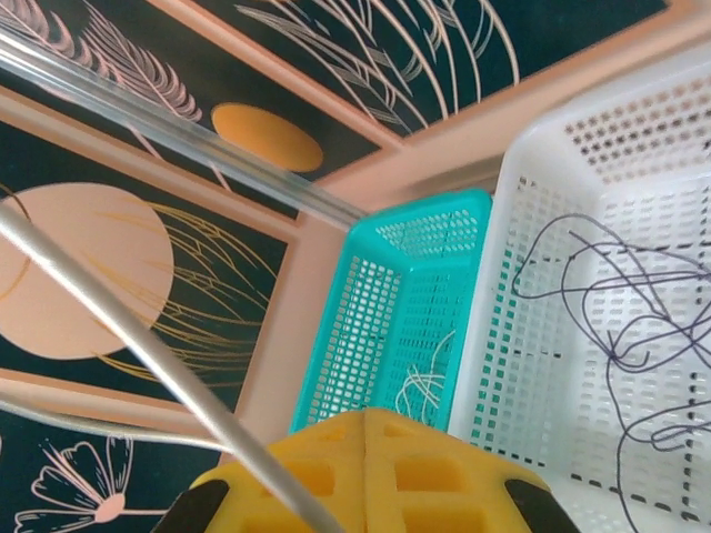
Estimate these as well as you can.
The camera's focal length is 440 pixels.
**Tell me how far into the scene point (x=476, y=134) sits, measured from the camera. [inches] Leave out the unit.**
20.6

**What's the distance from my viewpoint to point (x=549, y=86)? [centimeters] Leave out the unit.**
41.7

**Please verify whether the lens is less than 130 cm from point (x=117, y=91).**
yep

